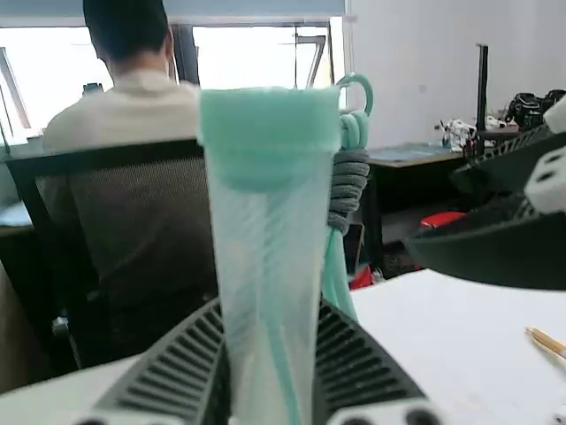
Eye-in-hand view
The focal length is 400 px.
From where the picture was taken, pixel (191,284) is about 31.0 inches away.
Measured from the camera, the pouch located at (265,230) is 4.6 inches away.
The range from the camera to pixel (113,337) is 29.9 inches.
Looking at pixel (80,352) and pixel (468,274), what sits nearer the lens is pixel (468,274).
Along the camera's viewing axis, pixel (13,288) is 46.9 inches out.
From where the picture was taken, pixel (425,209) is about 91.3 inches away.
